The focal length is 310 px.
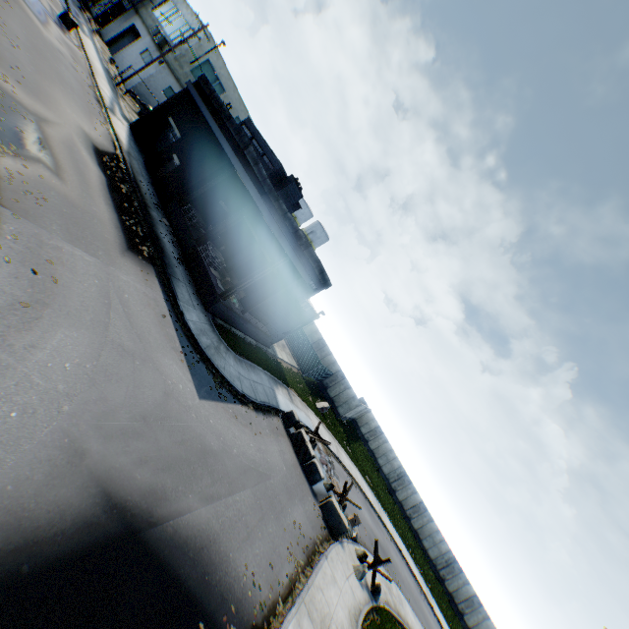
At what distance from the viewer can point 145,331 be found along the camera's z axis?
37.6 ft

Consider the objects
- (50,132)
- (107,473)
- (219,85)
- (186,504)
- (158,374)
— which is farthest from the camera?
(219,85)

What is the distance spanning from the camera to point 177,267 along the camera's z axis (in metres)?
17.3

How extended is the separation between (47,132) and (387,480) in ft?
162

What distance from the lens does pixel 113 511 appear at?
21.8 feet

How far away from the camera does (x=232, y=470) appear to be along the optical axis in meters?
11.6

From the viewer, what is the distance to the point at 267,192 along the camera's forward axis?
24188 mm

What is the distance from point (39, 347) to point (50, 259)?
3.24 metres

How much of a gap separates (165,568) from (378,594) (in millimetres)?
15169

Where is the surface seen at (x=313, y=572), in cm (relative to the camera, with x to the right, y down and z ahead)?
(-6, 1033, 1259)

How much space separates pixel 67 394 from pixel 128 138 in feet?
74.3

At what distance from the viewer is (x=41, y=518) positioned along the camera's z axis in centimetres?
542

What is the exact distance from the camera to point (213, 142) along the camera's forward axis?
71.4 feet

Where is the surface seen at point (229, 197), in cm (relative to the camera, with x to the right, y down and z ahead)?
(-622, -859, 2300)

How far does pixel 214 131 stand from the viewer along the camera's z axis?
65.4 ft

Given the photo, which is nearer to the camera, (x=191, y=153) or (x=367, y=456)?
(x=191, y=153)

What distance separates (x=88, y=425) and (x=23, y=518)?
7.36ft

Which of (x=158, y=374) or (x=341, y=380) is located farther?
(x=341, y=380)

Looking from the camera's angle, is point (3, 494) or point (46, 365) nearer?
point (3, 494)

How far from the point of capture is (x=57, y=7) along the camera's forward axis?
2583 centimetres

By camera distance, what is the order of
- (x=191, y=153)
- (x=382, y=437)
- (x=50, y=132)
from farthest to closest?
(x=382, y=437), (x=191, y=153), (x=50, y=132)

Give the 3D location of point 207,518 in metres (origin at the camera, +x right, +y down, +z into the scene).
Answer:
(-3.07, 5.88, 9.06)

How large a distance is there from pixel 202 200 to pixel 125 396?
56.3 feet
